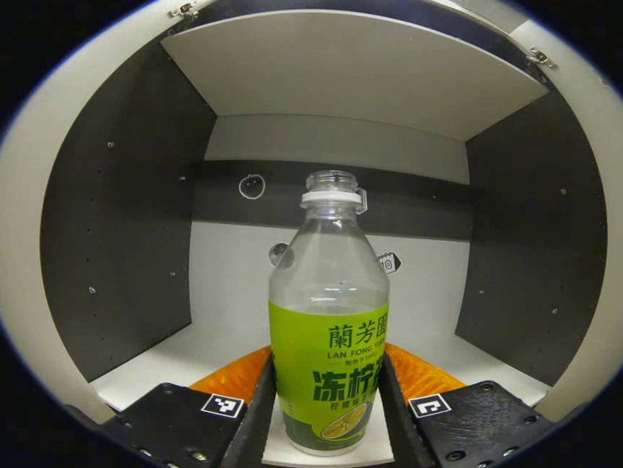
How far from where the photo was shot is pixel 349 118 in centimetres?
34.2

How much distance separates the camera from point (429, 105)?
0.862 feet

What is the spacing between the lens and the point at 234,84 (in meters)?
0.26

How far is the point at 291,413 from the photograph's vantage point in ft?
0.31

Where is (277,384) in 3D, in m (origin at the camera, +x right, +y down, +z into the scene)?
(-0.022, 0.097, 0.104)

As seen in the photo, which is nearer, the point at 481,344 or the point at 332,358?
the point at 332,358

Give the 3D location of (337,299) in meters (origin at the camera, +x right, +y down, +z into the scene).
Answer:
(0.010, 0.031, 0.091)

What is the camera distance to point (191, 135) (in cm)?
28.5

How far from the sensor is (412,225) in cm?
33.4

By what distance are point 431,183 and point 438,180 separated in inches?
0.66

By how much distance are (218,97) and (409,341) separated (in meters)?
0.56

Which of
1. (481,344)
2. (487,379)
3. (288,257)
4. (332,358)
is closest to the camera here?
(332,358)

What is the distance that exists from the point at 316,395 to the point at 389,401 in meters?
0.04

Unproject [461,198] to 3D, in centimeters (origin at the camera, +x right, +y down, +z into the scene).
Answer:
(25.8, -7.3, 33.6)

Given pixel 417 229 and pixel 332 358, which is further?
pixel 417 229

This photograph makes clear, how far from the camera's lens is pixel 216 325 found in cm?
33.1

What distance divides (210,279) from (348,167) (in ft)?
0.95

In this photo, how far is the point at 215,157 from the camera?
337mm

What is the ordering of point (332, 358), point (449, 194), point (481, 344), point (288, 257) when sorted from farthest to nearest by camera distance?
point (449, 194), point (481, 344), point (288, 257), point (332, 358)

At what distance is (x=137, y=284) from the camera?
20.6 centimetres

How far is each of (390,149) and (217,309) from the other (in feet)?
1.33

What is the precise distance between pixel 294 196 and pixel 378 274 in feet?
0.83

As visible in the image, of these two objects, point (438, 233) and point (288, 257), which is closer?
point (288, 257)
